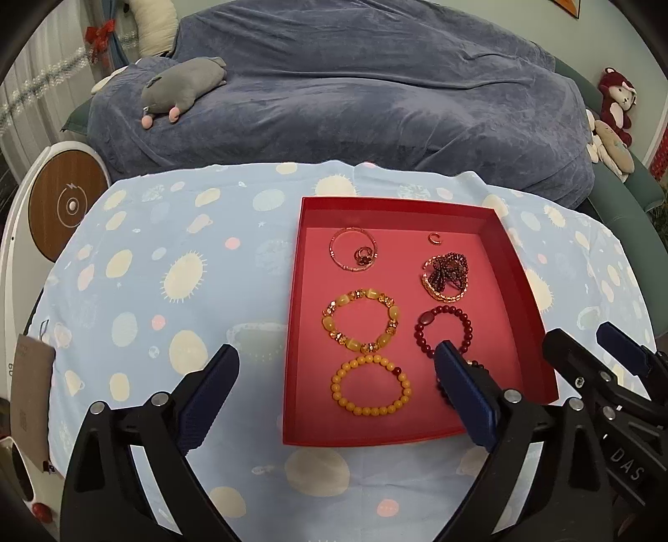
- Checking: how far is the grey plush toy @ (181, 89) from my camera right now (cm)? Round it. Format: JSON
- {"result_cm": 63}
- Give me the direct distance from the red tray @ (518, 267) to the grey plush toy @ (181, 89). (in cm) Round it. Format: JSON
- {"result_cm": 108}
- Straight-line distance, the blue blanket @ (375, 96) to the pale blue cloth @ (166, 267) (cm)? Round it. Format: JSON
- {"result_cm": 81}
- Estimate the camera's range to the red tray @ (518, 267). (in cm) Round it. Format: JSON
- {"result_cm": 23}
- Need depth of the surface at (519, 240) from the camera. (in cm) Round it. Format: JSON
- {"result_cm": 30}
